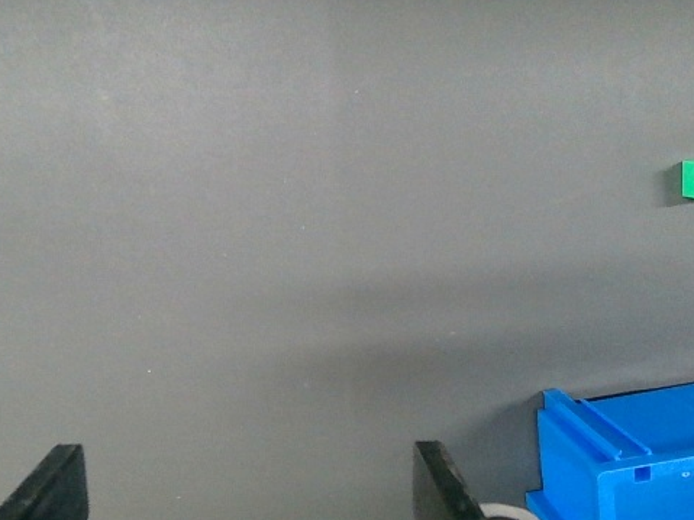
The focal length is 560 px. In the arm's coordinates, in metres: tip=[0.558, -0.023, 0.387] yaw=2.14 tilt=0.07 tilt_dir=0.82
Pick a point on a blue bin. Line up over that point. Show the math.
Blue bin: pixel (648, 464)
Where the gripper would land: (269, 268)
Gap right in the picture ~ 0.299 m
Gap up in the picture ~ -0.143 m
Picture right, in the arm's axes = (cos(yaw), sin(yaw)) = (cos(2.14), sin(2.14)) = (-0.539, 0.842)
Picture up, in the arm's axes = (-sin(yaw), cos(yaw)) = (-0.842, -0.539)
Move = gap right * picture right + gap up * picture up = 0.299 * (-0.539, 0.842) + (-0.143) * (-0.842, -0.539) = (-0.041, 0.329) m
Goal = tip + move = (0.558, -0.023) + (-0.041, 0.329) = (0.517, 0.306) m
Distance to move = sqrt((-0.041)**2 + 0.329**2) = 0.332 m
Lined up already (within 0.02 m)? 0.332 >= 0.02, so no
